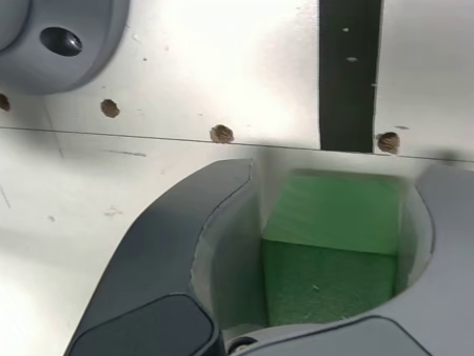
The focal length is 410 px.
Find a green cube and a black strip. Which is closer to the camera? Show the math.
Green cube: at (336, 253), depth ≈ 11.5 cm
Black strip: at (350, 47), depth ≈ 13.5 cm
Compare the depths: 11.5 < 13.5
Answer: green cube
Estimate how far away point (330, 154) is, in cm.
15.8
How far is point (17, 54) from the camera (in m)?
0.15
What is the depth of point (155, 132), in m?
0.17
